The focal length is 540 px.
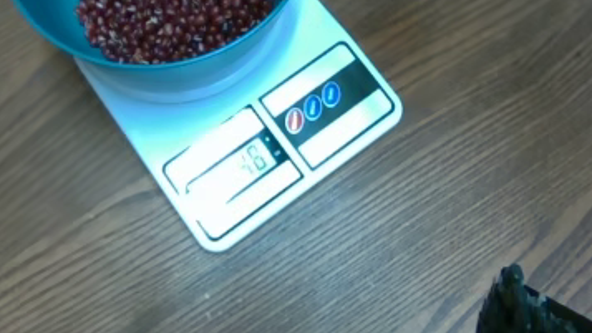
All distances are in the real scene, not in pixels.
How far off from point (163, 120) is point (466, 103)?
0.645 feet

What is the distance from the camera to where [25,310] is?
0.318 meters

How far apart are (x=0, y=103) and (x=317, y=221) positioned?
226 mm

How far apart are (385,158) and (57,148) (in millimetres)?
214

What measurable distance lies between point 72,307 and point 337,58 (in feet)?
0.735

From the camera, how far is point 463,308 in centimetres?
33.5

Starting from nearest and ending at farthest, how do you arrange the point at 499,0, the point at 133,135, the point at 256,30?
the point at 256,30 → the point at 133,135 → the point at 499,0

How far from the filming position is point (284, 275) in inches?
13.08

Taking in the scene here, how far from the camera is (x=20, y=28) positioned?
14.07 inches

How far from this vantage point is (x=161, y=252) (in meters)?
0.330

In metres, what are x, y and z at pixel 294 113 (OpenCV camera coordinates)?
(-0.002, -0.033, 0.335)

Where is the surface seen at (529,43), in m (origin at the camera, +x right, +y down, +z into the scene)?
(0.156, -0.084, 0.375)

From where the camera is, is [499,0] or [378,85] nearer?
[378,85]

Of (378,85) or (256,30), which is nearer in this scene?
(256,30)

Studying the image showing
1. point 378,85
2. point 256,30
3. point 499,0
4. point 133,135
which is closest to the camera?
point 256,30

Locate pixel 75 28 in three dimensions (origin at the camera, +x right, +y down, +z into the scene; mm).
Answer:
(-133, -83, 307)

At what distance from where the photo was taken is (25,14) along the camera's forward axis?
0.250 meters

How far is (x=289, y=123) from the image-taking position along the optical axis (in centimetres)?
33.4

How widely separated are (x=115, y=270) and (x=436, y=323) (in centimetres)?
19.3

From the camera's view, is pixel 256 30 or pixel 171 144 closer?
pixel 256 30

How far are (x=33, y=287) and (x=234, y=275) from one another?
0.123 metres

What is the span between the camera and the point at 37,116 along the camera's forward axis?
34.4 centimetres

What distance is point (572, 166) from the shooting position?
0.358 m
